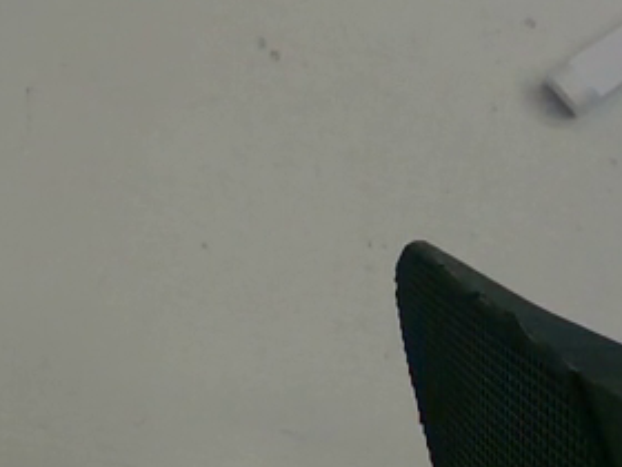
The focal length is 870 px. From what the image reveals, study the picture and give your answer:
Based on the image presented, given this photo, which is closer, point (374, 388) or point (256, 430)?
point (256, 430)

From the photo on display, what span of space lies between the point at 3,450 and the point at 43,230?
0.348 ft

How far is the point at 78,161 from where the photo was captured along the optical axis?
1.413 feet

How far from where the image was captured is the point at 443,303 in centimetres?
13.7

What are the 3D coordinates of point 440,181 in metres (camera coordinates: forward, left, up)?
(0.494, -0.070, 0.029)

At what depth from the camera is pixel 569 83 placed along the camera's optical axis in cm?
52.9

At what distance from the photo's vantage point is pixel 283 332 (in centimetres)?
42.2

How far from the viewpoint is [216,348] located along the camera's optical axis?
0.408 metres

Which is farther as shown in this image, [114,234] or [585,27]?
[585,27]

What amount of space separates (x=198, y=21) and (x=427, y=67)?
0.464 feet

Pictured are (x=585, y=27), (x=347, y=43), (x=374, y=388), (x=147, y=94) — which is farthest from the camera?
(x=585, y=27)

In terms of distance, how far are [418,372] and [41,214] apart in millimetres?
304

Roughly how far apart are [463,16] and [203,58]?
18.0cm

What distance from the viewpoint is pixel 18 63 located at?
17.58 inches

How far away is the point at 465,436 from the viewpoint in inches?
4.96

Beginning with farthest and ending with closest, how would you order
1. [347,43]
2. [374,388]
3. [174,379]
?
[347,43]
[374,388]
[174,379]

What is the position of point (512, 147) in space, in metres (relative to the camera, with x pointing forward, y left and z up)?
(0.522, -0.114, 0.050)

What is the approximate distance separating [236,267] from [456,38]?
0.224 m

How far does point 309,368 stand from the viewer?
1.371 feet

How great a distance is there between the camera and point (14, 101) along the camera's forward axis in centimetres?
43.5

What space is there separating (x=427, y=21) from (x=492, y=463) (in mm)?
468

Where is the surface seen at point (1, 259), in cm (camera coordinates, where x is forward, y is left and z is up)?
(39.4, 14.6, -1.3)

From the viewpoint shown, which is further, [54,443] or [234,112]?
[234,112]
